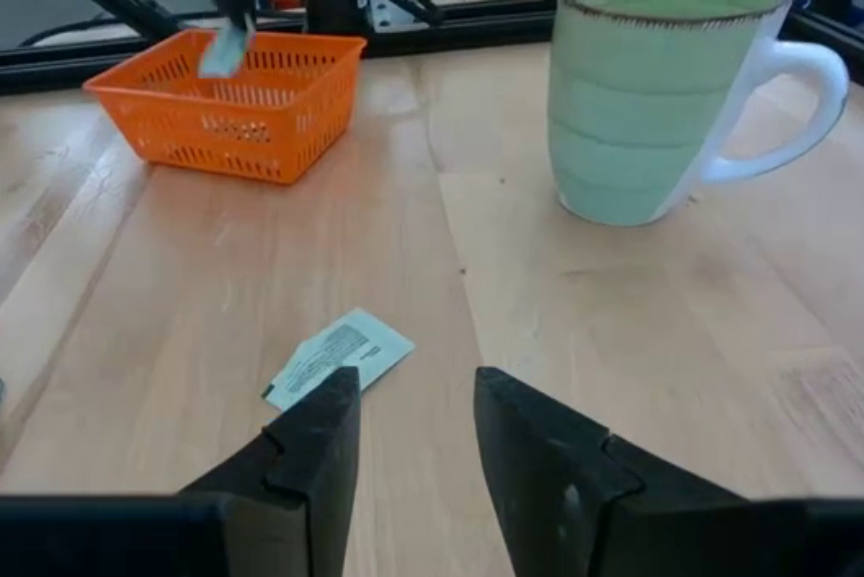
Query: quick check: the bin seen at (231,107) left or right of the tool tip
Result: I'm going with left.
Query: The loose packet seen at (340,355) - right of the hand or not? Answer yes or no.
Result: No.
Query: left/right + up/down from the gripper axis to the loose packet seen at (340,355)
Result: Move the gripper 0.020 m to the left and 0.045 m down.
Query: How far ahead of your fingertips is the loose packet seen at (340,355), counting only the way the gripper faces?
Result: About 0.103 m, forward only.
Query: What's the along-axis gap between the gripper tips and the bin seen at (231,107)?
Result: About 0.218 m.
